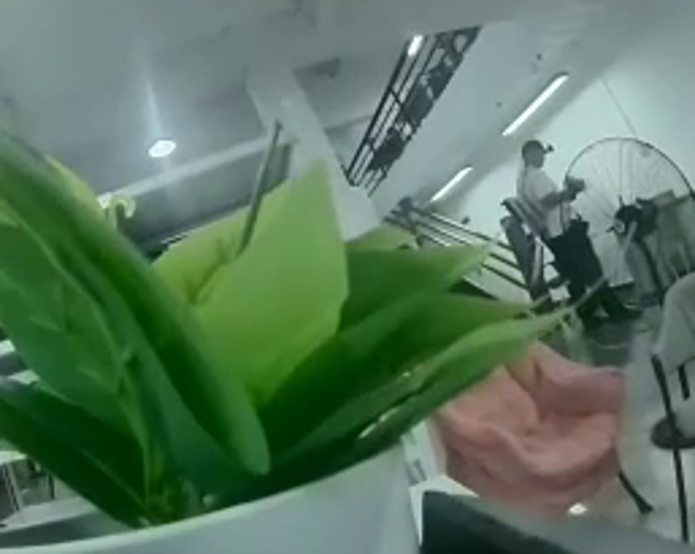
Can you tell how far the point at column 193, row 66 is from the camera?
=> 2.207 metres.
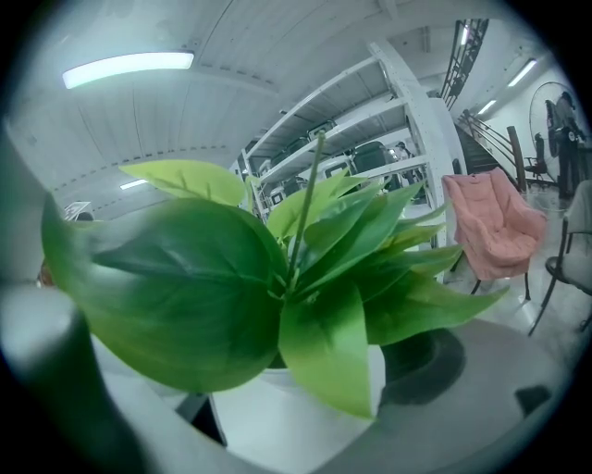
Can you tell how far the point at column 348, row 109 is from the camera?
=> 1.194 metres.
